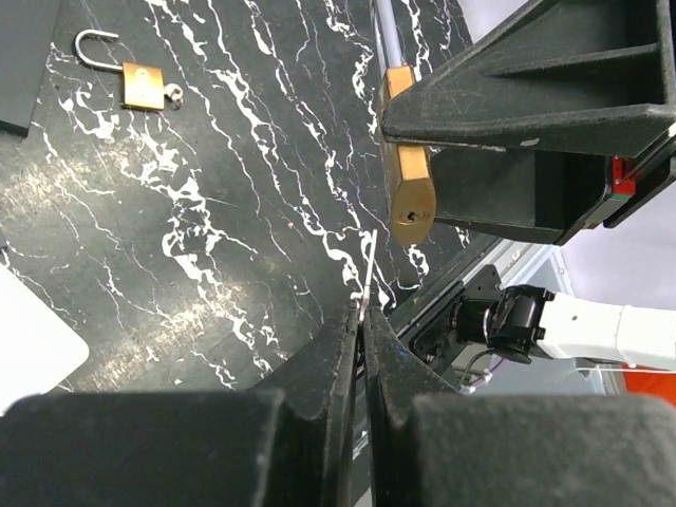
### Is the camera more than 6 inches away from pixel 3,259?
Yep

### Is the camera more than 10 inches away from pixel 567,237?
Nope

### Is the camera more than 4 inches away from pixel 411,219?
Yep

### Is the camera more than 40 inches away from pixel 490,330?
Nope

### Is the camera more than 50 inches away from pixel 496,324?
Nope

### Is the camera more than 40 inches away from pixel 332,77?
Nope

